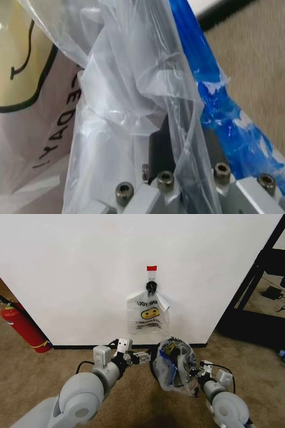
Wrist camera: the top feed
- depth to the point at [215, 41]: 501mm.
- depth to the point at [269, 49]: 430mm.
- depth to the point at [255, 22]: 468mm.
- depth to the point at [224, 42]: 490mm.
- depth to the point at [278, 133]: 366mm.
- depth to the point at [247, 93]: 421mm.
